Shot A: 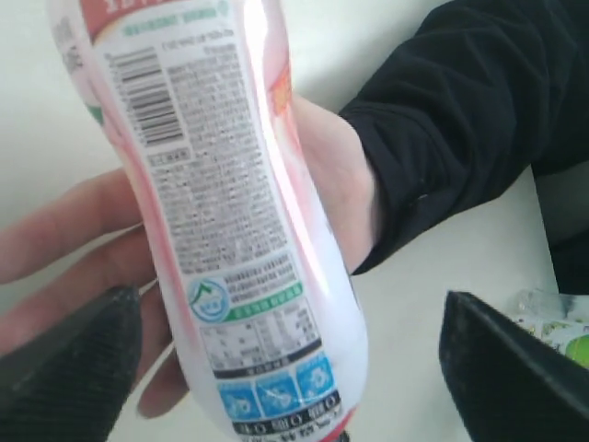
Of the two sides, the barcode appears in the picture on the left.
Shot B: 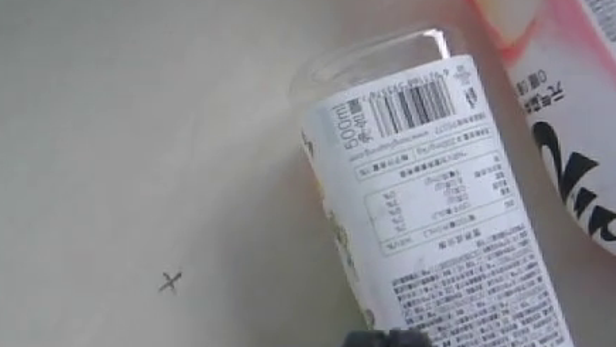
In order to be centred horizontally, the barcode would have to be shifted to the left.
